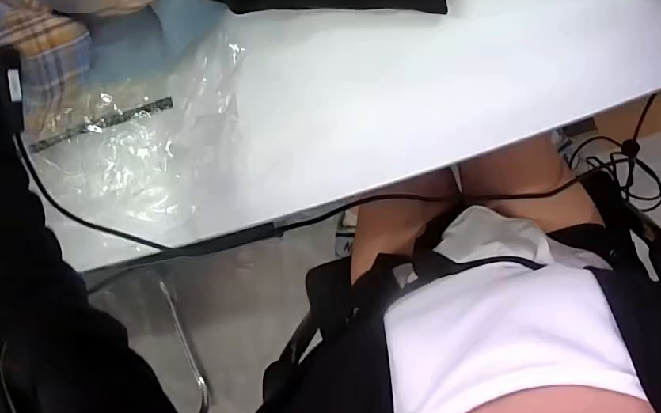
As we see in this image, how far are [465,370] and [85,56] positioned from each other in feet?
1.31

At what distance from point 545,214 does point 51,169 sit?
55.5 cm

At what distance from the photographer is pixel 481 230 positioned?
483mm

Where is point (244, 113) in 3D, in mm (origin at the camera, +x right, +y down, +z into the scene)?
(-77, -81, 423)

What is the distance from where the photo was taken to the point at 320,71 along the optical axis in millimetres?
395

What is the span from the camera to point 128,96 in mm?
447

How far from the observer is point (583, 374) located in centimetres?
19.0

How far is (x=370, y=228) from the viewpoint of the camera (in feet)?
2.00

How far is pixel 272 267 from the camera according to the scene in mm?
1336

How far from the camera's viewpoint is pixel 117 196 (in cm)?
46.1

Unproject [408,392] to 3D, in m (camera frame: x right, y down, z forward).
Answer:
(0.036, 0.092, 0.224)

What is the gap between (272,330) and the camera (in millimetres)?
1138

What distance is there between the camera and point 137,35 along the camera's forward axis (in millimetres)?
404

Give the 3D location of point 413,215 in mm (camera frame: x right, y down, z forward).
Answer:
(100, 12, 587)
